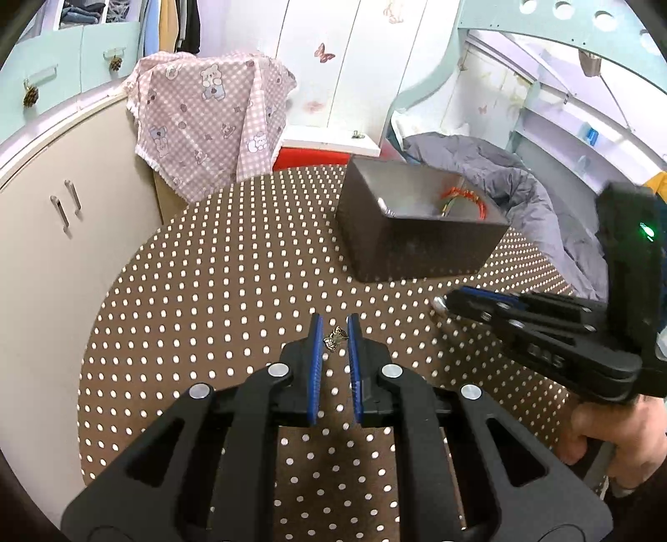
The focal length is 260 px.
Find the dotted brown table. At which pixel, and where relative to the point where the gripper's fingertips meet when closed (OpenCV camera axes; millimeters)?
(234,292), offset (-72, -10, 43)

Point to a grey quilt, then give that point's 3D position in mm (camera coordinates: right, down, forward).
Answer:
(500, 184), at (763, -340, 973)

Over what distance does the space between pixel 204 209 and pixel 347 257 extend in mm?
148

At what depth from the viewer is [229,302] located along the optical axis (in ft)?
0.547

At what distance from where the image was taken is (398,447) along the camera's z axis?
2.13 inches

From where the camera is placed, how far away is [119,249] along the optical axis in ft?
2.174

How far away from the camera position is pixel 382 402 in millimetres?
69

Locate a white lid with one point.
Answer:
(321,146)

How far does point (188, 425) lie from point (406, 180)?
25.3 cm

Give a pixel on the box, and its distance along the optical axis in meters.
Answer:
[417,242], 0.179 meters

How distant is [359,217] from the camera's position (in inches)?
7.98

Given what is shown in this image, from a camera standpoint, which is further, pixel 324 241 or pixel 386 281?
pixel 324 241

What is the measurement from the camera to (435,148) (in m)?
1.239

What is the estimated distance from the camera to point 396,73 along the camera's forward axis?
1.277m

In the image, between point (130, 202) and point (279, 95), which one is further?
point (279, 95)

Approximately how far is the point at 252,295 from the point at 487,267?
0.803 feet

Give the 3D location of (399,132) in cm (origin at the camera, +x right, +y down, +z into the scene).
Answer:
(38.4, -74.9, 138.3)

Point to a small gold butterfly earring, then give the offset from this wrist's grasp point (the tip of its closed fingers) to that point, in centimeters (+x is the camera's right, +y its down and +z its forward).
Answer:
[334,339], offset (0.0, 1.9, 3.4)

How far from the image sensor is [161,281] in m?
0.163

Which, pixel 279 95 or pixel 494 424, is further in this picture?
pixel 279 95

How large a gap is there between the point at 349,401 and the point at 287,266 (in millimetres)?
114

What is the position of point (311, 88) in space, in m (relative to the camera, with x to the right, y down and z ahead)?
(-0.142, -1.016, 1.299)
